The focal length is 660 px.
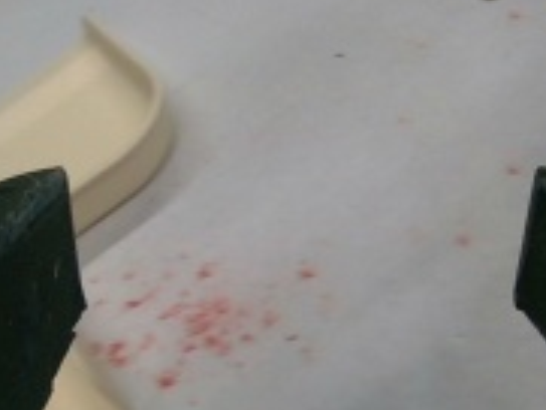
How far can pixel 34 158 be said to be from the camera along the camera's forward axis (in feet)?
0.850

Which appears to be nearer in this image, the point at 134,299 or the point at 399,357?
the point at 399,357

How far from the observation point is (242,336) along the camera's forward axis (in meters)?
0.186

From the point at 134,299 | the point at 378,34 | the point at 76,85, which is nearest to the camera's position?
the point at 134,299

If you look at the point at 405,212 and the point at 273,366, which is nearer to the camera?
the point at 273,366

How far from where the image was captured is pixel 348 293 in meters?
0.186

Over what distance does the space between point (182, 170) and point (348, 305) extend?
8.4 cm

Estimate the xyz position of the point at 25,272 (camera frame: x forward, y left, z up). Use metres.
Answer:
(0.089, 0.034, -0.009)

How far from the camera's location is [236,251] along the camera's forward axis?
0.205 m

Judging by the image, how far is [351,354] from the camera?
17.4 centimetres

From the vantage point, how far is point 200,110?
25.2 cm

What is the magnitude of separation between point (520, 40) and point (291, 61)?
82mm

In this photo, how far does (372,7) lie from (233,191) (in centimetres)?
9.9

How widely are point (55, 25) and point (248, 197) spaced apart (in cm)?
16.3

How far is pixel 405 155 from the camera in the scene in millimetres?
213

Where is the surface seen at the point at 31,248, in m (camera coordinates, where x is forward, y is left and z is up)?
(0.091, 0.034, -0.006)

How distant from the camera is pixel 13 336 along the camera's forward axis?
0.275 ft

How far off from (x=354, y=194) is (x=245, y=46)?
94 millimetres

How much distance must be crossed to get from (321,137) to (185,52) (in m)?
0.084

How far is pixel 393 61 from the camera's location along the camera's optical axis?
0.241m

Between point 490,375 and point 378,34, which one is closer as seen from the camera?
point 490,375

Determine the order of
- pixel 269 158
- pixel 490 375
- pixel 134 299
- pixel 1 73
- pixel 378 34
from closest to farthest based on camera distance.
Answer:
pixel 490 375 → pixel 134 299 → pixel 269 158 → pixel 378 34 → pixel 1 73

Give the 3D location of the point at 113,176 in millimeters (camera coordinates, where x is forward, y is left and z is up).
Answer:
(219, 53, 9)
